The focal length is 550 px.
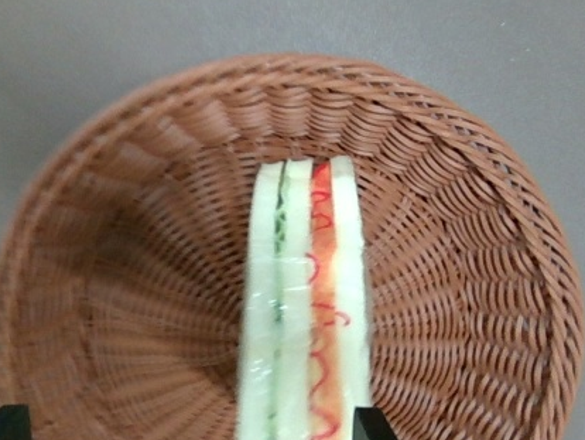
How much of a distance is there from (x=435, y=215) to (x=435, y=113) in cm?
6.8

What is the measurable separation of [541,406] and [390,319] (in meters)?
0.083

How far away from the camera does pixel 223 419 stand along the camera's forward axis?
31.6 cm

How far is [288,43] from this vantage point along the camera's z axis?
295 millimetres

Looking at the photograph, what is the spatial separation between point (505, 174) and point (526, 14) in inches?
3.91

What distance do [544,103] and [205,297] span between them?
0.211 meters

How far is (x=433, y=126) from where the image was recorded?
0.250 meters

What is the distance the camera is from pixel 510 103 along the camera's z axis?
1.014 ft

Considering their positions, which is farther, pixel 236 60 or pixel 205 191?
pixel 205 191

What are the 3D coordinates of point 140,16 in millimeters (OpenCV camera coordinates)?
(-80, -108, 286)

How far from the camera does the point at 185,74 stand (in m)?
0.241

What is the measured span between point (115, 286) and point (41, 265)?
0.045 metres

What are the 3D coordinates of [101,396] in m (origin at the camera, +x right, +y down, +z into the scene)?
(-0.111, 0.103, 0.306)

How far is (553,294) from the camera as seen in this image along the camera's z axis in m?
0.268

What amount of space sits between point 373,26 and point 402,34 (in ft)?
0.051

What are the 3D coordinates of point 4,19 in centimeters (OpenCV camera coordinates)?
(-15.3, -10.7, 28.1)

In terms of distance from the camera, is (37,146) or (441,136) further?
(37,146)

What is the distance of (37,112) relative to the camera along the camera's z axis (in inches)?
11.42

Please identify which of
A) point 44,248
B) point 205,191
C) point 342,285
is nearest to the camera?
point 342,285

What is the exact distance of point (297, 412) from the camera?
20.5cm

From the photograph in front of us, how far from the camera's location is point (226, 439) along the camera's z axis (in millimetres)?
318

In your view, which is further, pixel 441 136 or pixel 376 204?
pixel 376 204

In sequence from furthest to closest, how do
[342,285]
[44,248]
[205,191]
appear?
[205,191] → [44,248] → [342,285]
